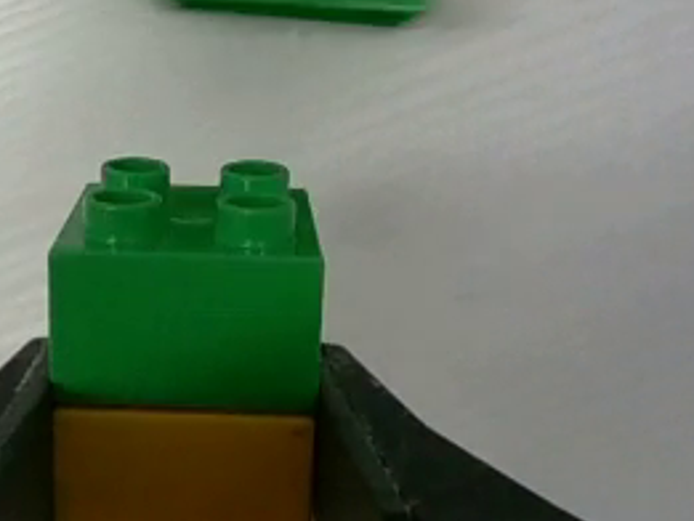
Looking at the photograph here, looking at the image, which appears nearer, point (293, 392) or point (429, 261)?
point (293, 392)

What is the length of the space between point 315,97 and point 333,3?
0.034 m

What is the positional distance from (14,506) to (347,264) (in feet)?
0.351

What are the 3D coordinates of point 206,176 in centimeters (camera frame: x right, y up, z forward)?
(-2.7, 1.6, 19.7)

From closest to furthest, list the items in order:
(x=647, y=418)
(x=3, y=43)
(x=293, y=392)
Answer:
(x=293, y=392), (x=3, y=43), (x=647, y=418)

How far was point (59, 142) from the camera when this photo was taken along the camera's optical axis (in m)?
0.194

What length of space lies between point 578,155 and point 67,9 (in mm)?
99

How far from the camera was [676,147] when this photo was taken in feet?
0.670

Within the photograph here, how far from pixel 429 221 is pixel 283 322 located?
0.085 metres

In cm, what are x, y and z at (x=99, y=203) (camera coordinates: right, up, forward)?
(-3.0, 0.7, 12.5)

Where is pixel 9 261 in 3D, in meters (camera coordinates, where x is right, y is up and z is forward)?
(-0.065, 0.000, 0.196)

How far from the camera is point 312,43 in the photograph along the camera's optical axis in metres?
0.195

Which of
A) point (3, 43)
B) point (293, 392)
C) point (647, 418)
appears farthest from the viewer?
point (647, 418)

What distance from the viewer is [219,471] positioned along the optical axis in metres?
0.125

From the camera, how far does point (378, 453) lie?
10.1cm

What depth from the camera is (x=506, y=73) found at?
199 mm

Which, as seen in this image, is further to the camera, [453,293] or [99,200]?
[453,293]

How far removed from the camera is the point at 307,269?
121 millimetres

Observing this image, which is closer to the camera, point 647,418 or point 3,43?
point 3,43

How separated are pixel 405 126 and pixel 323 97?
0.016 m

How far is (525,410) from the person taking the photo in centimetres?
21.0

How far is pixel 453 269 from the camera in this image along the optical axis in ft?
0.671

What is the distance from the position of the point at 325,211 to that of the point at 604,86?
2.21 inches
